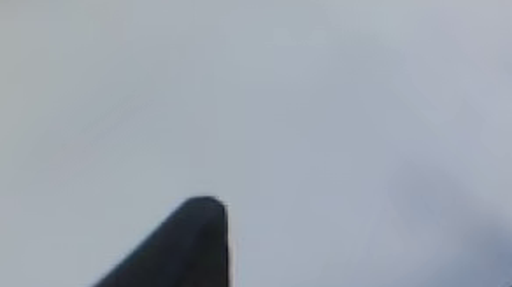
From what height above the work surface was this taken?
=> The camera is at 42.0 centimeters.
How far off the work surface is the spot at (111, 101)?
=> Its height is 0.0 centimeters.
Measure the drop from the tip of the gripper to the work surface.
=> The drop is 30.5 centimeters.
